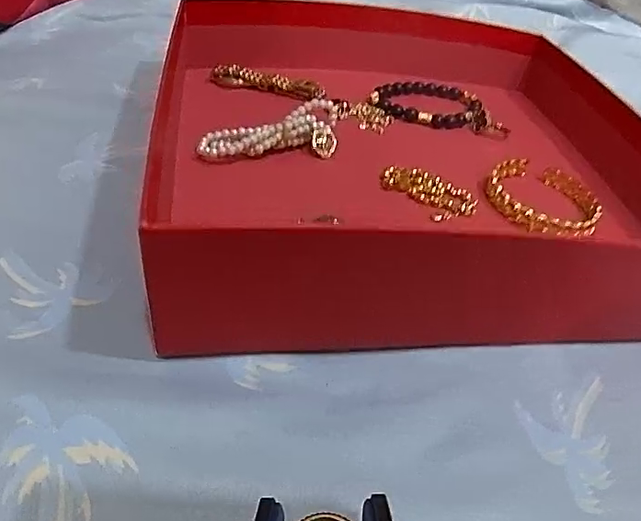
In camera coordinates, the spot at pixel 62,320 has a depth of 0.174 meters.
Seen from the camera, the spot at pixel 43,335 lies at a depth of 0.168 meters.
The distance separating the spot at pixel 161,22 and the spot at pixel 43,335 is roughly 0.314 meters.
Measured from the camera, the spot at pixel 244,372 is 0.168 meters away.
Taking depth into account, the spot at pixel 396,427 and the spot at pixel 244,372 are 0.049 meters apart.
From the look of it, the spot at pixel 374,82 is 0.350 meters from the camera.
In camera coordinates, the spot at pixel 155,477 has a depth of 0.137 meters.
The straight-line distance between the spot at pixel 155,477 and the spot at pixel 62,320 is 0.068 meters.
